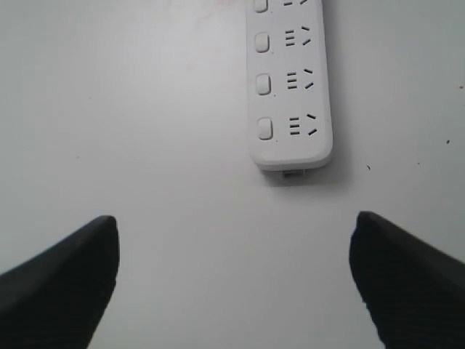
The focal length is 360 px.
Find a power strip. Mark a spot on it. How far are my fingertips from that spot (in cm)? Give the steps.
Where the fingertips would meet: pixel (236, 253), depth ≈ 12.0 cm
Power strip: pixel (289, 109), depth ≈ 30.6 cm
Forward = object depth − fingertip depth = 30.6 − 12.0 = 18.6 cm
Right of the fingertips ≈ 4.8 cm
Down from the fingertips ≈ -7.4 cm
Straight-line distance = √(forward² + right² + down²) = √(18.6² + 4.8² + (-7.4)²) = 20.6 cm
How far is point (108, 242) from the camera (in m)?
0.11
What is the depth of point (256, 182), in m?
0.33
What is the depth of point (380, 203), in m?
0.30
